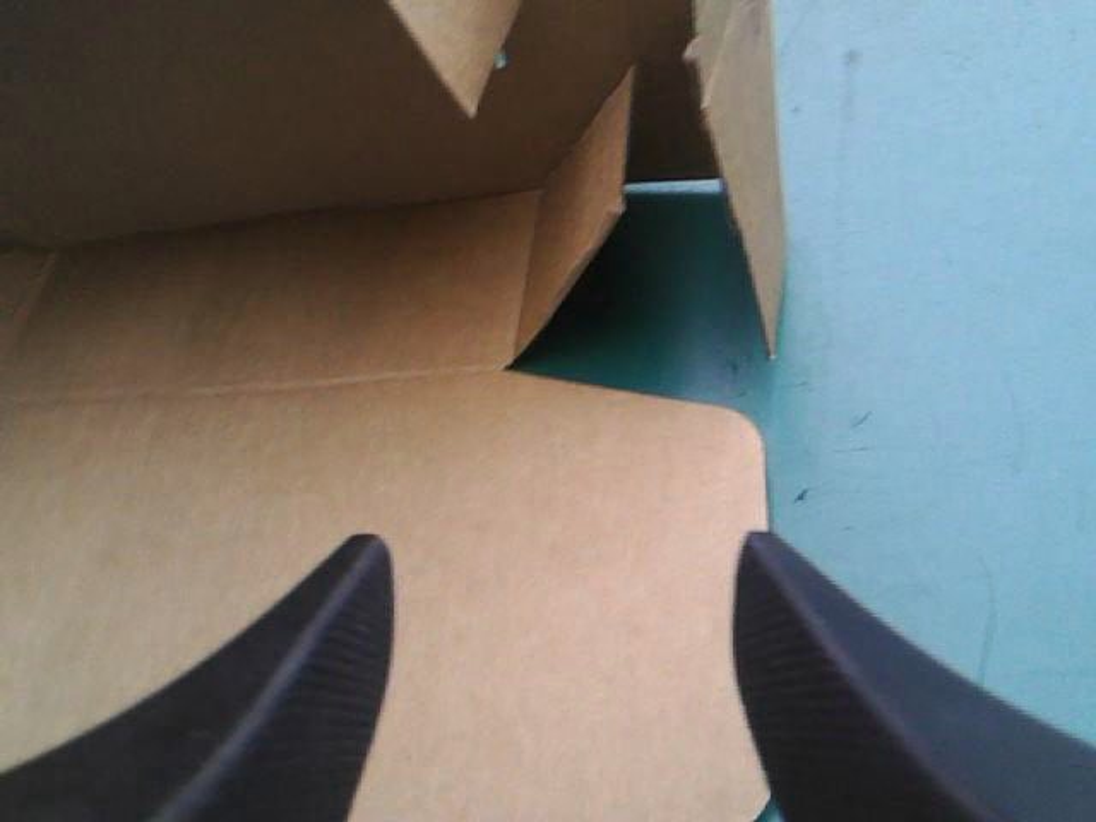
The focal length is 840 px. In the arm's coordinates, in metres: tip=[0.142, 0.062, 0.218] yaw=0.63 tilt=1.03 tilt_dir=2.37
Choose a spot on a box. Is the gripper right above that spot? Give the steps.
Box: at (345, 482)
Where the gripper would land: (676, 781)
Gap right in the image ≈ -0.111 m
Gap up in the image ≈ 0.104 m
Image right, in the arm's axes = (cos(yaw), sin(yaw)) = (cos(0.63), sin(0.63)) = (0.808, 0.589)
Image up, in the arm's axes = (-sin(yaw), cos(yaw)) = (-0.589, 0.808)
Move = gap right * image right + gap up * image up = -0.111 * (0.808, 0.589) + 0.104 * (-0.589, 0.808) = (-0.151, 0.019) m
New position = tip + move = (0.142, 0.062) + (-0.151, 0.019) = (-0.009, 0.081) m
Distance to move = sqrt((-0.151)^2 + 0.019^2) = 0.152 m
Lined up (within 0.02 m)? 0.152 >= 0.02, so no
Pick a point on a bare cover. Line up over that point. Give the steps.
Bare cover: at (514, 548)
Where the gripper would land: (676, 781)
Gap right in the image ≈ -0.047 m
Gap up in the image ≈ 0.070 m
Image right, in the arm's axes = (cos(yaw), sin(yaw)) = (cos(0.63), sin(0.63)) = (0.808, 0.589)
Image up, in the arm's axes = (-sin(yaw), cos(yaw)) = (-0.589, 0.808)
Move = gap right * image right + gap up * image up = -0.047 * (0.808, 0.589) + 0.070 * (-0.589, 0.808) = (-0.079, 0.029) m
New position = tip + move = (0.142, 0.062) + (-0.079, 0.029) = (0.063, 0.091) m
Distance to move = sqrt((-0.079)^2 + 0.029^2) = 0.084 m
Already lined up (within 0.02 m)? 0.084 >= 0.02, so no
